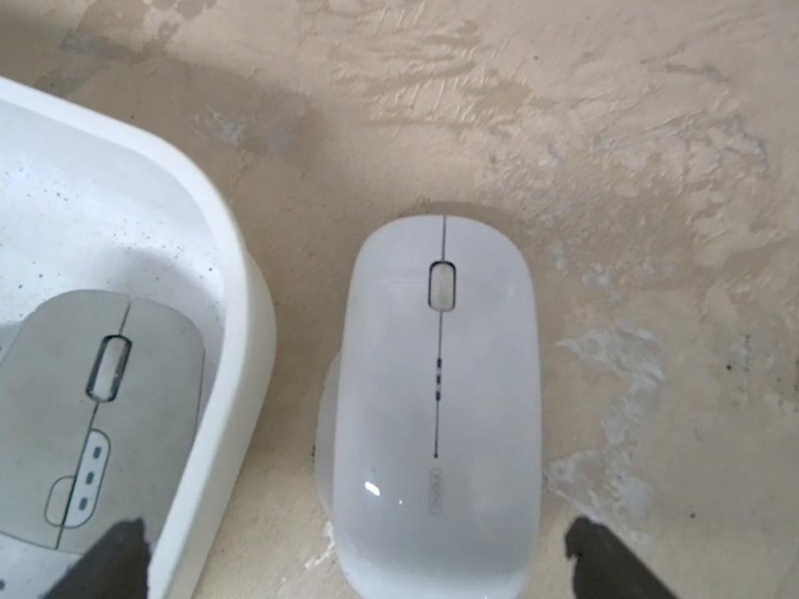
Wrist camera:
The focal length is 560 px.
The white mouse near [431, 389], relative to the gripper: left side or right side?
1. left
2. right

2

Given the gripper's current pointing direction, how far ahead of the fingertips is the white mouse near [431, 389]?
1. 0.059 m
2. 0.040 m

1

